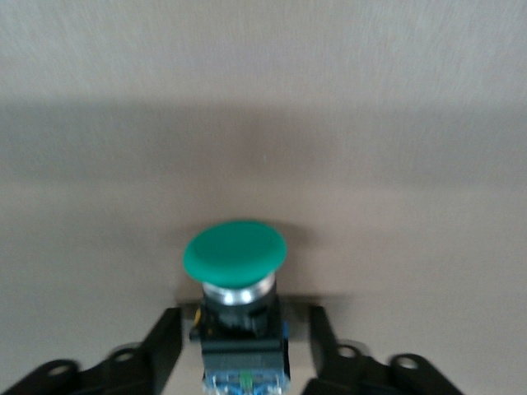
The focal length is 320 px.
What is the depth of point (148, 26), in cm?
10.9
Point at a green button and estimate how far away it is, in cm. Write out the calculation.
Location: (233, 254)
Edge pixels: (184, 255), (285, 255)
Span in pixels = 285 - 184 = 101 px
Actual span ~ 3.7 cm
Depth = focal length * actual span / span in pixels = 320 * 3.7 / 101 = 11.7 cm
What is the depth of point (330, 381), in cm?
9.1
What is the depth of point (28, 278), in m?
0.146
